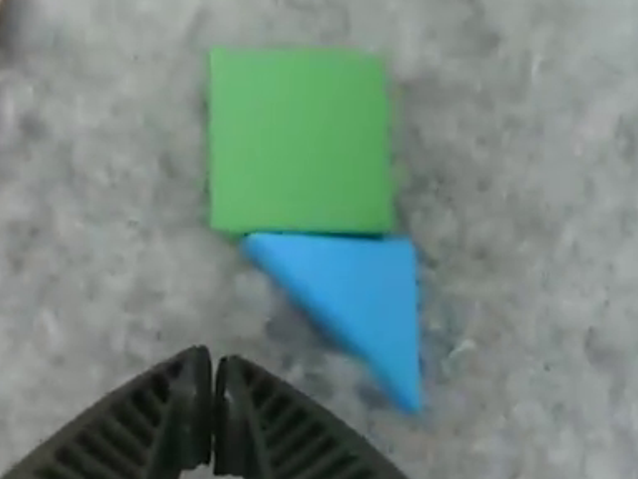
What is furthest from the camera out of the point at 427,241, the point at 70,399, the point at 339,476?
the point at 427,241

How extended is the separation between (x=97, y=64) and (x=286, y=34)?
0.041m

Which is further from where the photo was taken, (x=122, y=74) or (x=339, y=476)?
(x=122, y=74)

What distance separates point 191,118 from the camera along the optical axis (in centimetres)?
15.2

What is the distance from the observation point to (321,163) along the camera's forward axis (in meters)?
0.147

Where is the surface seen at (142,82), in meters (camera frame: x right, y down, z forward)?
(-0.036, -0.032, 0.150)

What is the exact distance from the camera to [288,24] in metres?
0.162

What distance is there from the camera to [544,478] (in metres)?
0.165

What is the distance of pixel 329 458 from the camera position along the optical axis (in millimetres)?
101

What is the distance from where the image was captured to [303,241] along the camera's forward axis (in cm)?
14.4

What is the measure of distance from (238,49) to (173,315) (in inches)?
2.26

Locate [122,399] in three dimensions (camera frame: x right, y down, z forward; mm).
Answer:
(-29, 24, 110)

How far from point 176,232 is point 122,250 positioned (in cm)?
1.1

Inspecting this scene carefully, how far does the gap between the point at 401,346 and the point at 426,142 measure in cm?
4.8

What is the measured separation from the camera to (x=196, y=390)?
0.383 ft

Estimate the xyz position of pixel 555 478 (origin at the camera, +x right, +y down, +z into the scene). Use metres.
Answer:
(0.051, 0.052, 0.166)

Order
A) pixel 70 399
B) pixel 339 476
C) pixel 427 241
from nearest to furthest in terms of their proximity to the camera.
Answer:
pixel 339 476
pixel 70 399
pixel 427 241

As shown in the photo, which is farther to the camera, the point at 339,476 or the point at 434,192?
the point at 434,192

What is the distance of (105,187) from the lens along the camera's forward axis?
0.472ft

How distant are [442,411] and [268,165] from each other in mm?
64

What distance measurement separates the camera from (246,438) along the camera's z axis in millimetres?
111

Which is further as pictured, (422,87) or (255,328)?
(422,87)

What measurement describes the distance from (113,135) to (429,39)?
75mm
